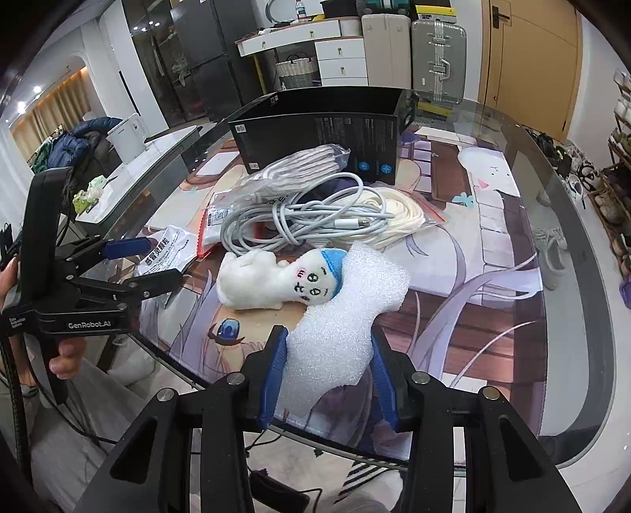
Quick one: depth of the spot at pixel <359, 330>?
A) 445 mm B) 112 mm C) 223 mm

B

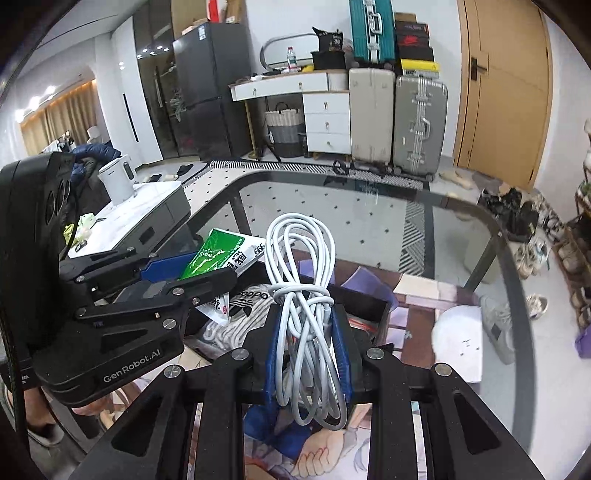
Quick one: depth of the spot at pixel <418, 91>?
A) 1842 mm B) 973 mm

B

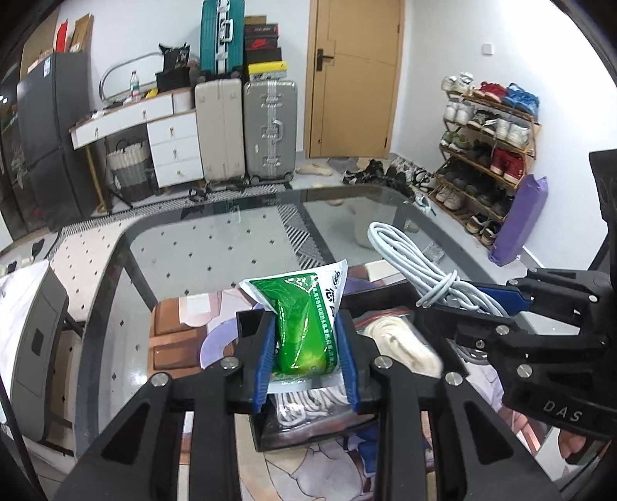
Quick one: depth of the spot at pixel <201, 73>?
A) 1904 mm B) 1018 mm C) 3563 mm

B

